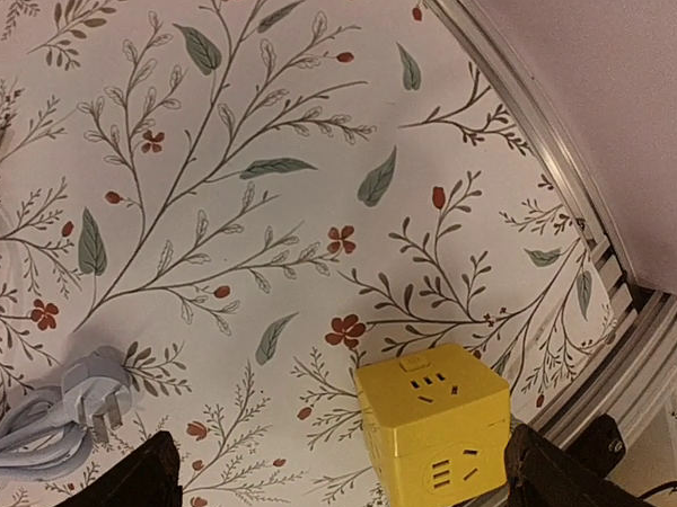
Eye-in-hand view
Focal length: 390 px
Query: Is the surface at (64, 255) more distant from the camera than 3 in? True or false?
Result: True.
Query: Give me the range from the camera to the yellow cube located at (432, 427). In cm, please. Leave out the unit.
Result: 13.9
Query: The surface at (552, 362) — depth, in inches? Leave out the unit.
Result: 8.6
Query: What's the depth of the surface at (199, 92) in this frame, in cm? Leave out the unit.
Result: 16.4
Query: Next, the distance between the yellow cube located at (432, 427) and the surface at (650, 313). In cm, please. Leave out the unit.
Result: 25.2
